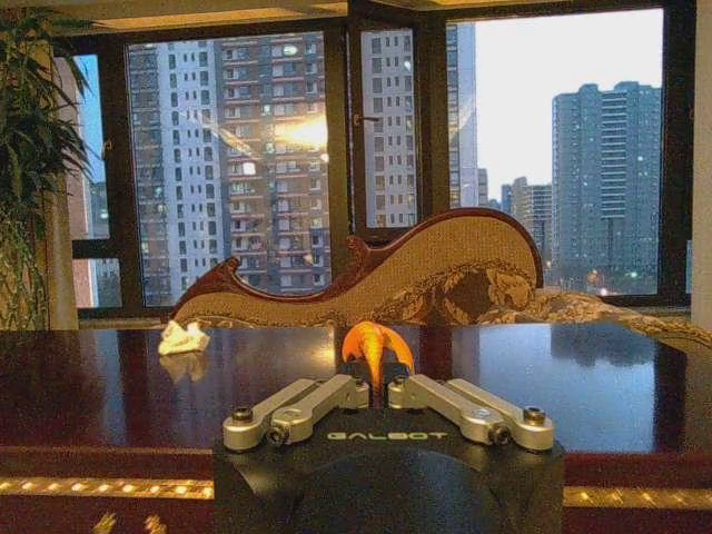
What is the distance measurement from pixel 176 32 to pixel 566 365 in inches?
113.17

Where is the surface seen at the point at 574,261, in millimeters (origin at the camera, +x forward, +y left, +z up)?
(2566, -1301, 40)

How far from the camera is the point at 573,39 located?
246.9cm

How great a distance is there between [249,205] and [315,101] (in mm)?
733

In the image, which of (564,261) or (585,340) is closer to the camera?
(585,340)

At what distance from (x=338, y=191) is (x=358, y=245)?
821 millimetres

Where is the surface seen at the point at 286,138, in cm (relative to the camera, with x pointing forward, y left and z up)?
(262.1, 40.3, 78.3)

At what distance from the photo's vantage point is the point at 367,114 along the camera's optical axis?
248.1cm

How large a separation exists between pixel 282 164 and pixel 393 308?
4.578ft

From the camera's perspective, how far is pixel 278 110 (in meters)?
2.607

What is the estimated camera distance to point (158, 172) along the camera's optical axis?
8.749 ft

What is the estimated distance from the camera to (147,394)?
427 millimetres

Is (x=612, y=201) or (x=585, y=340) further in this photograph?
(x=612, y=201)

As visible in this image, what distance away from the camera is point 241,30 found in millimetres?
2555

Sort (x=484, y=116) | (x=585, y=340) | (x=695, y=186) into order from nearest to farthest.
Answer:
(x=585, y=340) → (x=695, y=186) → (x=484, y=116)

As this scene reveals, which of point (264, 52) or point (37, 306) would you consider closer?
point (37, 306)

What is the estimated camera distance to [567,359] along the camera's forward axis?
1.633 ft

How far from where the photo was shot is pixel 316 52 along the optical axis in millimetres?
2567

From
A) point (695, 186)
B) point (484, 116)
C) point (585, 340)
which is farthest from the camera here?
point (484, 116)

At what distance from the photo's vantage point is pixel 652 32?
8.015 feet

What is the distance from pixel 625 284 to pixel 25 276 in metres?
3.116

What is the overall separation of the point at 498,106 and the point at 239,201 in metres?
1.629

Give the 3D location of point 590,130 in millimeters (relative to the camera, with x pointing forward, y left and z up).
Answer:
(2502, -1359, 794)
